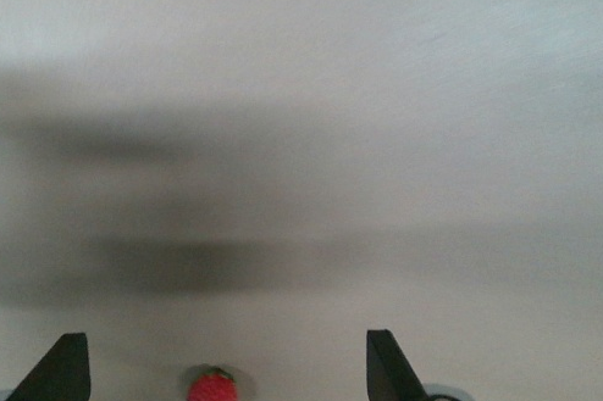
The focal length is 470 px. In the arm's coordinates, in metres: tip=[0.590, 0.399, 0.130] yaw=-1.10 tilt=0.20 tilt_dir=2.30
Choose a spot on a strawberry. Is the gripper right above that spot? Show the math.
Strawberry: at (211, 399)
Spot straight below the gripper: (281, 229)
Error right in the image ≈ -0.042 m
Error up in the image ≈ -0.109 m
Image right, in the arm's axes = (cos(yaw), sin(yaw)) = (cos(-1.10), sin(-1.10)) = (0.454, -0.891)
Image up, in the arm's axes = (-sin(yaw), cos(yaw)) = (0.891, 0.454)
Move = error right × image right + error up × image up = -0.042 × (0.454, -0.891) + (-0.109) × (0.891, 0.454) = (-0.116, -0.012) m
Goal = tip + move = (0.590, 0.399) + (-0.116, -0.012) = (0.474, 0.387) m
Distance to move = √((-0.116)² + (-0.012)²) = 0.117 m
Lined up (within 0.02 m)? 0.117 ≥ 0.02, so no
